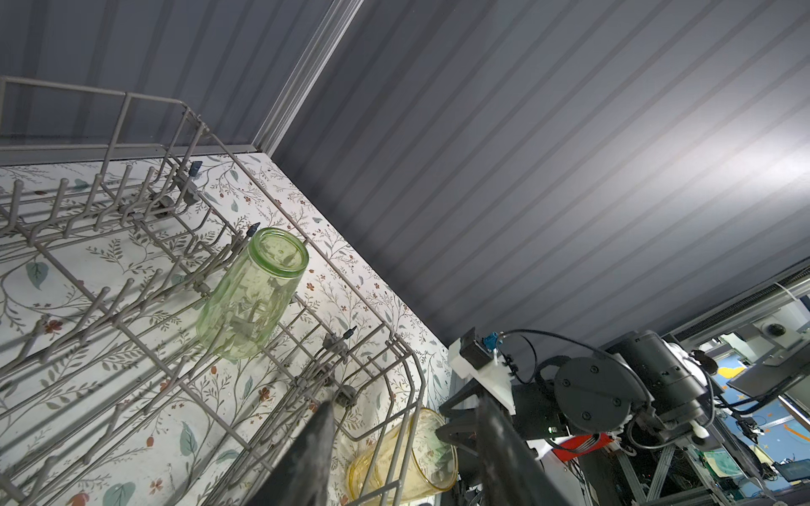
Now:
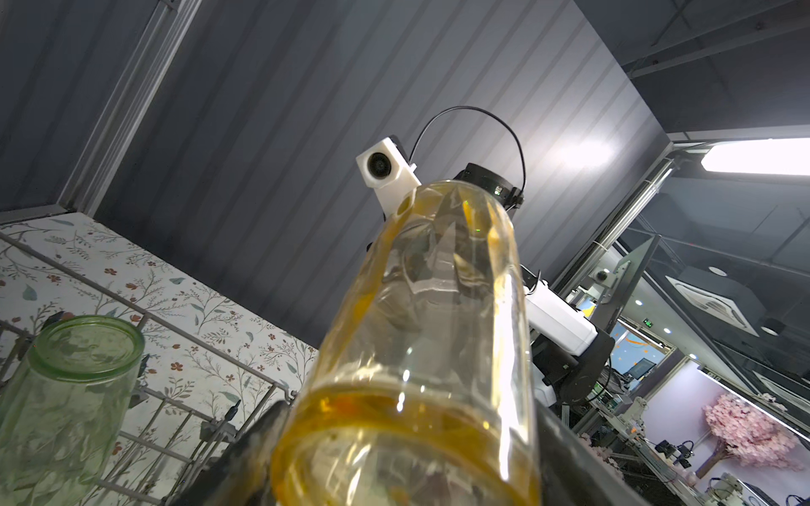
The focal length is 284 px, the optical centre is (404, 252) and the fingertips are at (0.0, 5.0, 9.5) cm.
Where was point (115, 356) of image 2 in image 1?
[289, 263]
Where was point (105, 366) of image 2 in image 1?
[284, 267]
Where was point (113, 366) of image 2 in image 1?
[289, 269]
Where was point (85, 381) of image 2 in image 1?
[275, 274]
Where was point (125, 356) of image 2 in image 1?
[295, 264]
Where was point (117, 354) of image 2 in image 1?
[290, 262]
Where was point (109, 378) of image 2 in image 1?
[286, 277]
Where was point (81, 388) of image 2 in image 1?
[266, 279]
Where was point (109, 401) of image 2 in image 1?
[281, 295]
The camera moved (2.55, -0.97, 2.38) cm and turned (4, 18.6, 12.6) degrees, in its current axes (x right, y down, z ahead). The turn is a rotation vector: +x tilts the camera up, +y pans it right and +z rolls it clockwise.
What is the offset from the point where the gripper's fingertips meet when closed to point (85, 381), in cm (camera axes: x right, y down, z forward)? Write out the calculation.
Match in image 1: (275, 274)
Lens distortion: small
Without the rotation = (275, 274) rotated by (-4, -18.6, -12.6) degrees = (150, 349)
Disparity in x = 150 − 85 = 65 px
Pixels from centre = 150 − 404 = -254 px
Depth = (focal length × move right − pixels from centre × move ahead) / disparity = (284 × 2.55 − (-254) × 2.38) / 65 = (724.2 − (-604.52)) / 65 = 1328.72 / 65 = 20.4 cm
Right of the camera ≈ -23.0 cm
Down from the camera ≈ 8.7 cm
From the fingertips = (right, down, depth) − fingertips = (-23.0, 8.7, 20.4) − (0.0, 5.0, 9.5) = (-23.0, 3.7, 10.9) cm
Is that point where the fingertips would close? no
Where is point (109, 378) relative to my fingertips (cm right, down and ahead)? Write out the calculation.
Match in image 1: (286, 277)
Lens distortion: small
Without the rotation = (286, 277) rotated by (-4, -18.6, -12.6) degrees = (168, 348)
Disparity in x = 168 − 109 = 59 px
Pixels from centre = 168 − 404 = -236 px
Depth = (focal length × move right − pixels from centre × move ahead) / disparity = (284 × 2.55 − (-236) × 2.38) / 59 = (724.2 − (-561.68)) / 59 = 1285.88 / 59 = 21.8 cm
Right of the camera ≈ -22.8 cm
Down from the camera ≈ 9.2 cm
From the fingertips = (right, down, depth) − fingertips = (-22.8, 9.2, 21.8) − (0.0, 5.0, 9.5) = (-22.8, 4.2, 12.3) cm
Is that point where the fingertips would close? no
